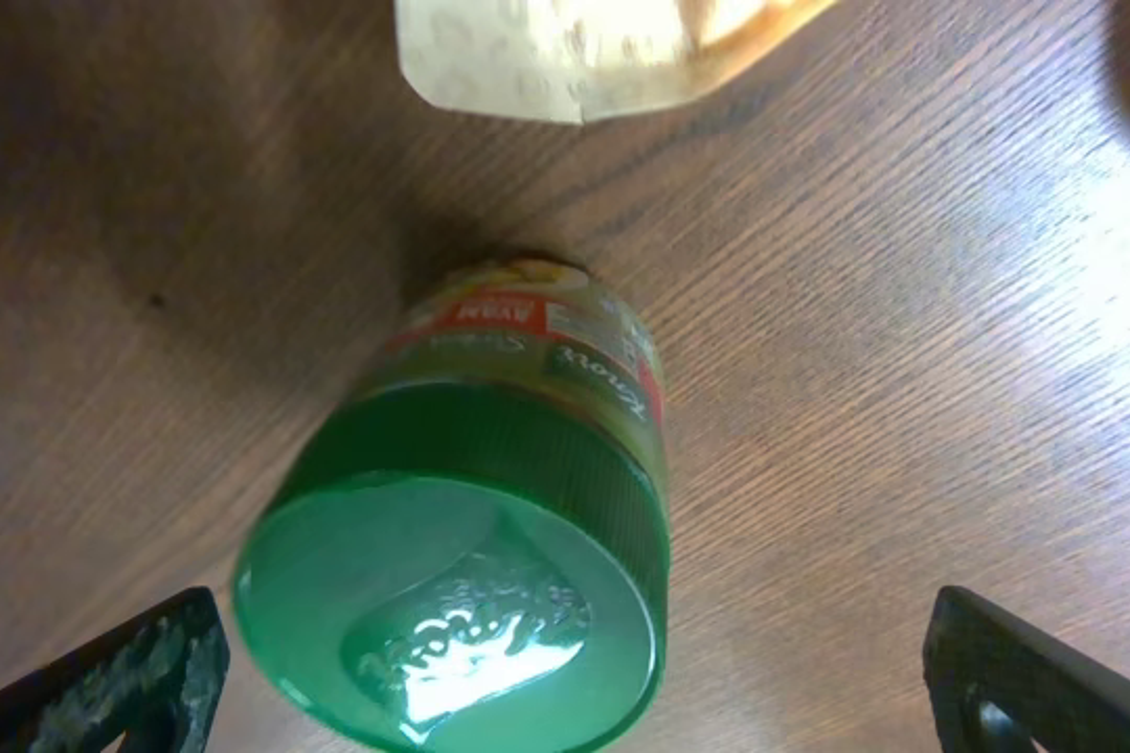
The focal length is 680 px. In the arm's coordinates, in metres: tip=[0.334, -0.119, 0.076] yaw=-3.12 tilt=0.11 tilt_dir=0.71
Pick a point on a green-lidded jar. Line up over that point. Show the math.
Green-lidded jar: pixel (453, 574)
Going straight down, the gripper lands at: (578, 620)
Offset right in the picture: about -0.018 m
Offset up in the picture: about 0.006 m
Picture right, in the arm's axes = (cos(yaw), sin(yaw)) = (cos(-3.12), sin(-3.12)) = (-1.000, -0.022)
Picture up, in the arm's axes = (-sin(yaw), cos(yaw)) = (0.022, -1.000)
Move = offset right * picture right + offset up * picture up = -0.018 * (-1.000, -0.022) + 0.006 * (0.022, -1.000) = (0.018, -0.006) m
Target = tip + move = (0.334, -0.119) + (0.018, -0.006) = (0.352, -0.125) m
Distance to move = sqrt(0.018^2 + (-0.006)^2) = 0.019 m
Already lined up (within 0.02 m)? 0.019 < 0.02, so yes
